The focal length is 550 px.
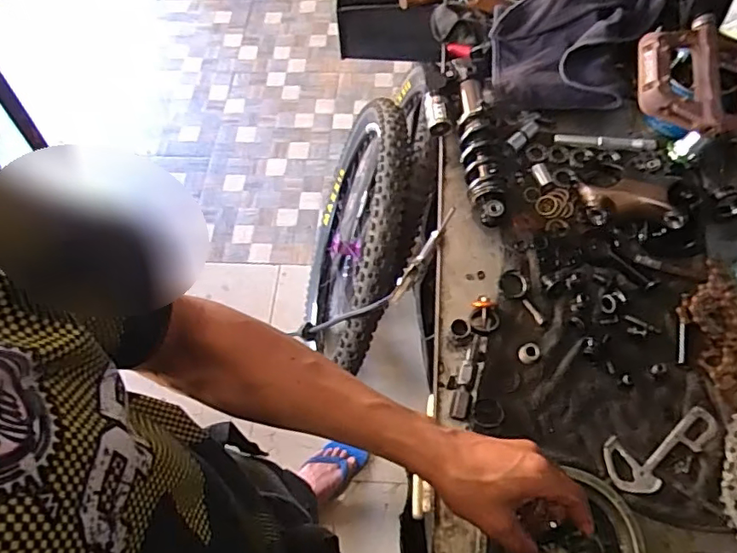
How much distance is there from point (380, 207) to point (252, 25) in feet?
4.892

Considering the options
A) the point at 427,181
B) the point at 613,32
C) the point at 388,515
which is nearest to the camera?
the point at 613,32

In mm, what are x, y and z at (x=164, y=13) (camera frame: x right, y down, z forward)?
(-800, -1038, 2181)

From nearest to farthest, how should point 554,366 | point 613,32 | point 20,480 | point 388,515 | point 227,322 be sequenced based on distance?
point 20,480 < point 227,322 < point 554,366 < point 613,32 < point 388,515

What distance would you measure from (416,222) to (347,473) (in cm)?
69.4

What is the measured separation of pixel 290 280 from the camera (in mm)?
1636

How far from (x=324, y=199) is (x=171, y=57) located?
0.904 meters

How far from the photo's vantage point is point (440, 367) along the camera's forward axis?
613mm

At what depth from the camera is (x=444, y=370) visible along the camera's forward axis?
611 millimetres

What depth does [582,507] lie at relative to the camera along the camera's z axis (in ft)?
1.455

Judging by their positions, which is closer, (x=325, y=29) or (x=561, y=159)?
(x=561, y=159)

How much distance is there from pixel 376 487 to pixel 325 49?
4.963 ft

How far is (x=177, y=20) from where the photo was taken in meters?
2.167

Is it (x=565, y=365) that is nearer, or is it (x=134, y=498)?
(x=134, y=498)

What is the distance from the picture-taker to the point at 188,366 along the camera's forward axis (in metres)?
0.431

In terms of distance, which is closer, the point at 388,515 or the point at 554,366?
the point at 554,366

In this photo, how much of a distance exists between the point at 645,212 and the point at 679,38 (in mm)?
240

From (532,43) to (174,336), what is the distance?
63.8 cm

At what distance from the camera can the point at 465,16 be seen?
0.811 metres

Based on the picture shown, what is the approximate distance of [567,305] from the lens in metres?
0.628

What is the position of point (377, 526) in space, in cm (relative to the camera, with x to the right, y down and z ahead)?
(2.3, 59.5, 131.6)

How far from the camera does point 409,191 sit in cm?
100.0

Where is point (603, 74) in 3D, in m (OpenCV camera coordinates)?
(0.322, -0.276, 0.730)
